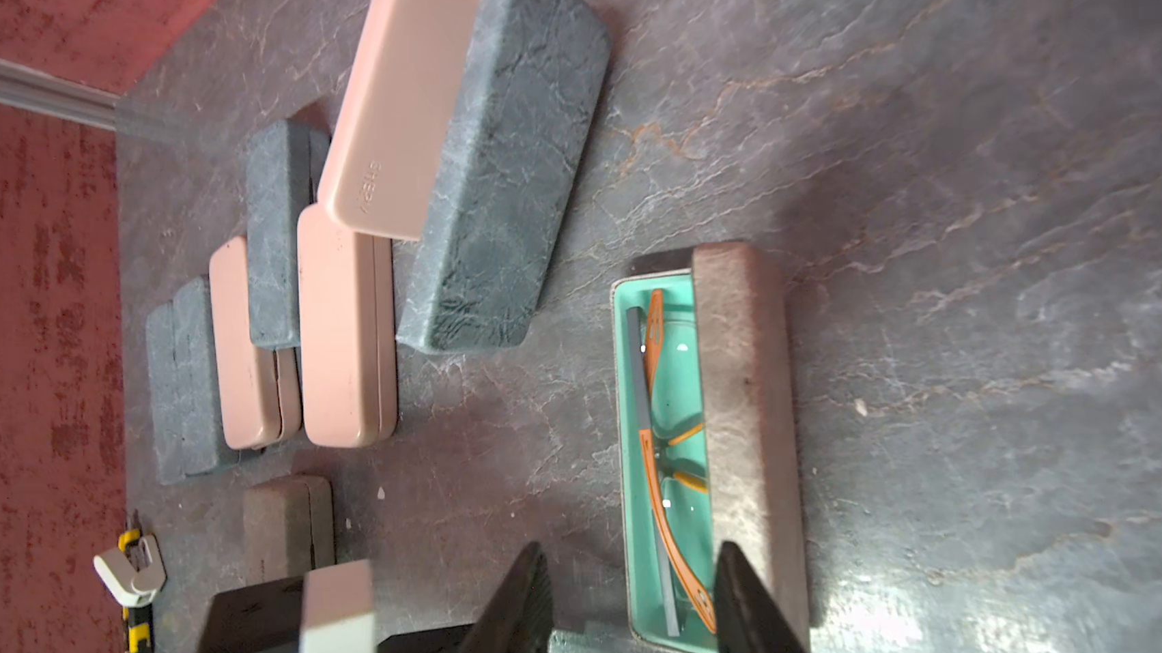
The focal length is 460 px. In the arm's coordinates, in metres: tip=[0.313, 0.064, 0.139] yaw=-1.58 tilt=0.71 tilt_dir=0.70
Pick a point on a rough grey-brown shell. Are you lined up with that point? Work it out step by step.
Rough grey-brown shell: at (747, 406)
Spot straight below the gripper: (740, 475)
Offset right in the picture: about 0.003 m
Offset up in the picture: about 0.024 m
Picture right, in the arm's axes = (cos(yaw), sin(yaw)) = (cos(-1.58), sin(-1.58)) = (-0.009, -1.000)
Picture up, in the arm's axes = (-sin(yaw), cos(yaw)) = (1.000, -0.009)
Move = offset right * picture right + offset up * picture up = 0.003 * (-0.009, -1.000) + 0.024 * (1.000, -0.009) = (0.024, -0.003) m
Target = tip + move = (0.313, 0.064) + (0.024, -0.003) = (0.337, 0.061) m
Distance to move = sqrt(0.024^2 + (-0.003)^2) = 0.024 m
Lined up (within 0.02 m)? 0.024 >= 0.02, so no
